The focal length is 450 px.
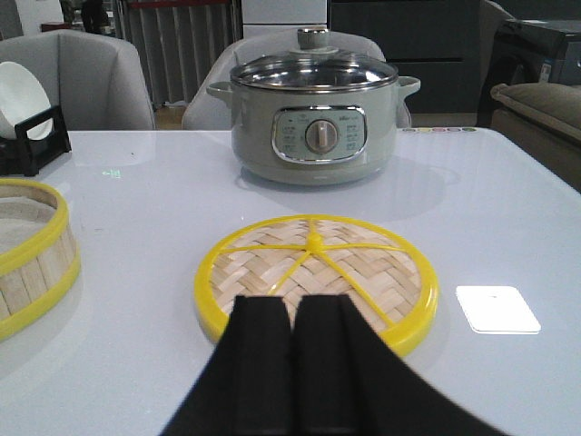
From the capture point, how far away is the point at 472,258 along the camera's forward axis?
1.524ft

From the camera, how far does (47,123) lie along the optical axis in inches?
28.68

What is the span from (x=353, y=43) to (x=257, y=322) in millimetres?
989

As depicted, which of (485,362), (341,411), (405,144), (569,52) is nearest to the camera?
(341,411)

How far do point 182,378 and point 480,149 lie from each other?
2.082ft

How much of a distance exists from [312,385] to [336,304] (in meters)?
0.029

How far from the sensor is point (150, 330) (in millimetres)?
375

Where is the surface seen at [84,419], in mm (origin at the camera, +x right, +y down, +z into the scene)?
(-134, 140, 298)

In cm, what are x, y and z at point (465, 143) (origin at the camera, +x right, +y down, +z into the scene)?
(31.2, -11.1, 78.9)

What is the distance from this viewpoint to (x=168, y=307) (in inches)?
15.79

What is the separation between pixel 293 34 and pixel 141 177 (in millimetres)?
544

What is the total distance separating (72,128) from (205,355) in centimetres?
84.9

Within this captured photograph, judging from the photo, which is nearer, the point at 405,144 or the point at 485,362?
the point at 485,362

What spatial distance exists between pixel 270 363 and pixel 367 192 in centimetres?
54.1

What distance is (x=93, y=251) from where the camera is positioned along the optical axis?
0.488 metres

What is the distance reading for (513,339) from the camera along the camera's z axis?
14.15 inches

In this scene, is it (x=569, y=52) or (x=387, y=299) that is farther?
(x=569, y=52)

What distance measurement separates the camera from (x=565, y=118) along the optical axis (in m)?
1.268

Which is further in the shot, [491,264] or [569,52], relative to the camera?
[569,52]

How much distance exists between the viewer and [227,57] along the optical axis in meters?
0.994

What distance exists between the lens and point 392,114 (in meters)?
0.618

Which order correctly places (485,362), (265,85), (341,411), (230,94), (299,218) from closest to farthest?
(341,411), (485,362), (299,218), (265,85), (230,94)

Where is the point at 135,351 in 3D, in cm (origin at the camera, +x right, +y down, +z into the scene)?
(-11.9, 11.3, 35.3)
